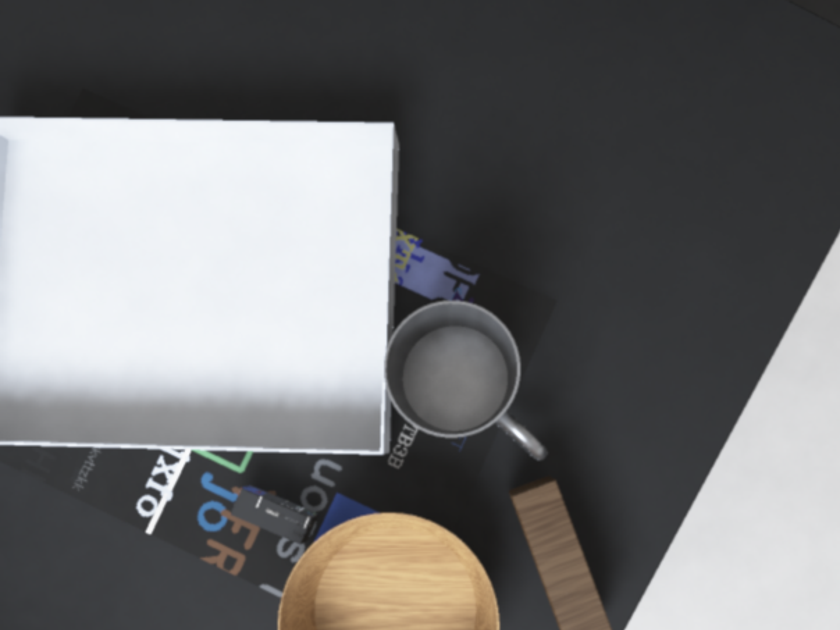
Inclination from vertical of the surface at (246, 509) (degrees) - 90°
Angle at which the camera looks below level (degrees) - 82°
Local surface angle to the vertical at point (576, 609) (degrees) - 90°
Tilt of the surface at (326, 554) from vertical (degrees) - 19°
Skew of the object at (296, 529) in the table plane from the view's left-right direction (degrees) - 22°
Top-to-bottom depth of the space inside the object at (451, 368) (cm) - 11.1 cm
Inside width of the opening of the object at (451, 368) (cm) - 8.3 cm
